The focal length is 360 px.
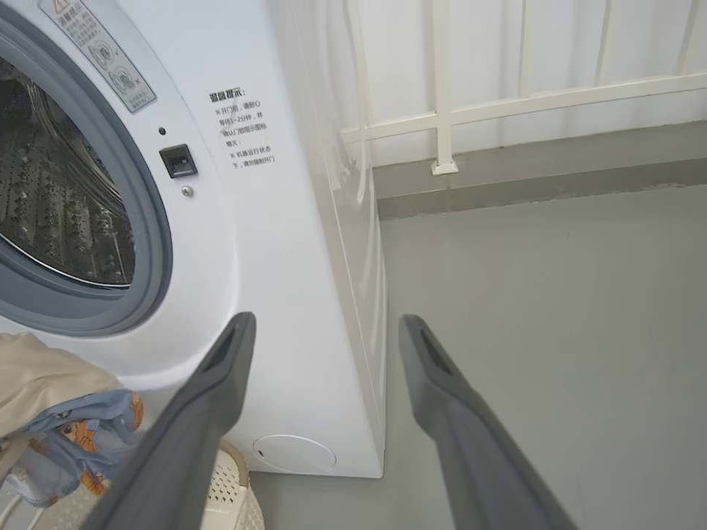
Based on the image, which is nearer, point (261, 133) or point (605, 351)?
point (261, 133)

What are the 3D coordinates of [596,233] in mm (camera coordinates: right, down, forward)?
(524, -68, 832)

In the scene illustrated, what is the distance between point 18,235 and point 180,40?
0.454m

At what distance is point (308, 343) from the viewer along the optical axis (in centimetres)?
31.2

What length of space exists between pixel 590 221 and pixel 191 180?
903 mm

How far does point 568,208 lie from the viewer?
0.921m

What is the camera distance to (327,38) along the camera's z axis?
29.7 cm

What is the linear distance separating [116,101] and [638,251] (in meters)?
0.905

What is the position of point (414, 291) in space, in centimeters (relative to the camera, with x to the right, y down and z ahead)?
(12.6, 5.6, 77.5)

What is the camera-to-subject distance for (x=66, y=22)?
0.191m

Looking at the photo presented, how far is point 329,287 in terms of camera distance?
0.893 ft

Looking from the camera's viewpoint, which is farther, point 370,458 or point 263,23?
point 370,458

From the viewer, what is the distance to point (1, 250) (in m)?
0.380

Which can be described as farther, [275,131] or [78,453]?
[78,453]

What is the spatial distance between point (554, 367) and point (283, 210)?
0.529 meters

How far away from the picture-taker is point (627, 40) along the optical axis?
2.787 ft

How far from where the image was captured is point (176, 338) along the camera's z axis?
0.358 meters
